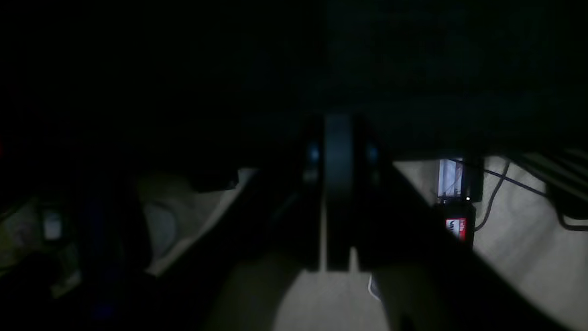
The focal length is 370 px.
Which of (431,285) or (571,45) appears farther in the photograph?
(571,45)

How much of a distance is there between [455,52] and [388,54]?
26 millimetres

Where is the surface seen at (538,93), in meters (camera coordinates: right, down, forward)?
(0.096, -0.028, 0.133)

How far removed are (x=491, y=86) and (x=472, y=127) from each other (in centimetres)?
1.7

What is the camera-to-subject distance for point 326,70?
0.137 m

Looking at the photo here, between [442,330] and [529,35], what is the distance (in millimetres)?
122

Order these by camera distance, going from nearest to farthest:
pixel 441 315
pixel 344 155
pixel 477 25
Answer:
pixel 441 315 → pixel 344 155 → pixel 477 25

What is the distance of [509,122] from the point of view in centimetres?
13.7

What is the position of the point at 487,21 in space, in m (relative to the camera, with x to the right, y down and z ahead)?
(0.072, -0.054, 0.127)

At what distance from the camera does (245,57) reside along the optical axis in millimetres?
137

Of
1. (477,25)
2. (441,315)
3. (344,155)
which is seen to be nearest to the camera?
(441,315)

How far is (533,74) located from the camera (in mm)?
131

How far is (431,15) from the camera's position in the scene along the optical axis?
0.128 metres

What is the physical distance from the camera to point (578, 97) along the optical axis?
0.434ft

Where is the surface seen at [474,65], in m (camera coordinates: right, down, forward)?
(0.069, -0.038, 0.132)

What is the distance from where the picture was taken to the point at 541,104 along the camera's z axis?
13.4 cm

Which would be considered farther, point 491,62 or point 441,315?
point 491,62

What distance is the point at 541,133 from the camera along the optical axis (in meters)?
0.137

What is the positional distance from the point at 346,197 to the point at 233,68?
0.073 metres

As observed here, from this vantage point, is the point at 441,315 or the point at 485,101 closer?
the point at 441,315

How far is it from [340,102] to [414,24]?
3.9cm

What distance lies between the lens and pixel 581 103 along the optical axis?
0.133 metres
